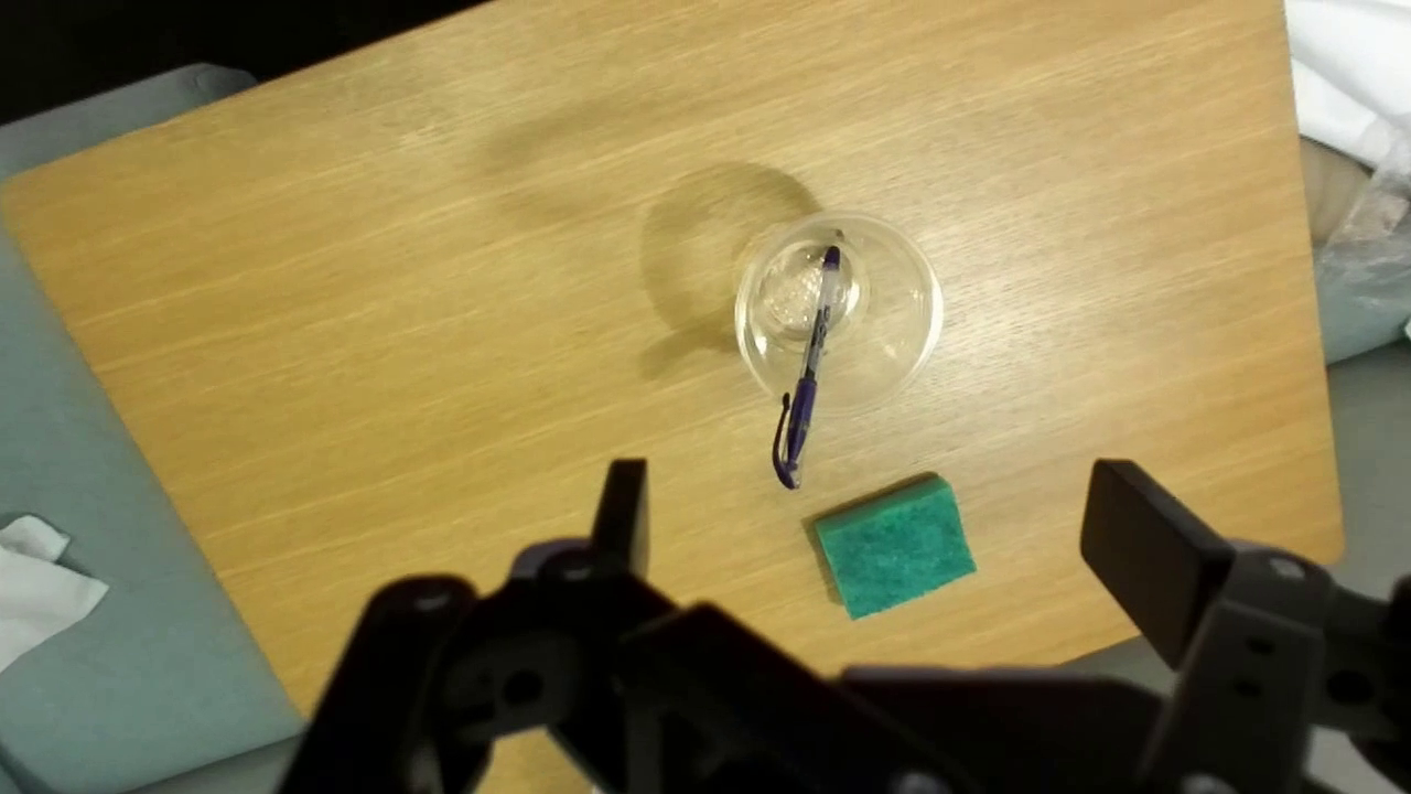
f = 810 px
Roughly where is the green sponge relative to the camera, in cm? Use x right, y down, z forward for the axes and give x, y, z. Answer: (10.8, 9.1, 47.3)
